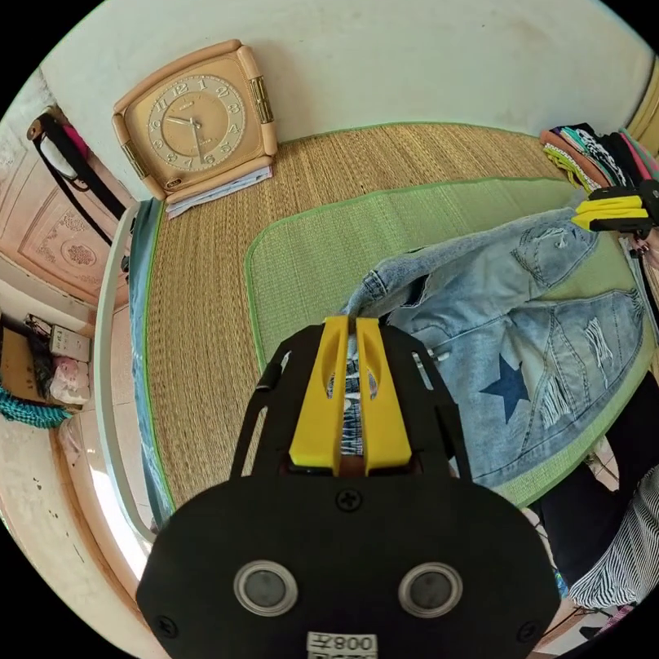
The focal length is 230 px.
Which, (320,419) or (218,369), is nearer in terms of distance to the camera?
(320,419)

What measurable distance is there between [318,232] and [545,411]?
556mm

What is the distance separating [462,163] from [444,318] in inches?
18.89

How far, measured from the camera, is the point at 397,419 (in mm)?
71

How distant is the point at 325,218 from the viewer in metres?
0.442

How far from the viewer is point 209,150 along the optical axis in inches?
17.18

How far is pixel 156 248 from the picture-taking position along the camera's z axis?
0.485 meters

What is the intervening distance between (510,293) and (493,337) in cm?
8.7

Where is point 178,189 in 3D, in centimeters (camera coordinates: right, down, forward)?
(-42.1, -37.6, 48.5)

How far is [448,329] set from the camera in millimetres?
338

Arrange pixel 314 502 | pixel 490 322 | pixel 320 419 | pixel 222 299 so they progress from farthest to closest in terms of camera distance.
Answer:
pixel 222 299 > pixel 490 322 > pixel 320 419 > pixel 314 502

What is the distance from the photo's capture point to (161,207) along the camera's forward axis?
51.7 centimetres

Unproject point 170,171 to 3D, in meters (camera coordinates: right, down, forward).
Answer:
(-0.435, -0.413, 0.443)

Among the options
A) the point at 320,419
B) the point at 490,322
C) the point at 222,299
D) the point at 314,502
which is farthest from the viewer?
the point at 222,299

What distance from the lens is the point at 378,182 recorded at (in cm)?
45.1

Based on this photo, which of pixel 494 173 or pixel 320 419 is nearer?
pixel 320 419

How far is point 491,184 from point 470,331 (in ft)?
1.424

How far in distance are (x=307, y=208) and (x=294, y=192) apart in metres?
0.066

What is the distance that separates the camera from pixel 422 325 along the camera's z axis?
341 millimetres

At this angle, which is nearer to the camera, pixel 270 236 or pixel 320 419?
pixel 320 419

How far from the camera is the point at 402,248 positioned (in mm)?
404

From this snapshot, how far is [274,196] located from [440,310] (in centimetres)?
43.8

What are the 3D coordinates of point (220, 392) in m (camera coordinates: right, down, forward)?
(-0.193, 0.110, 0.374)
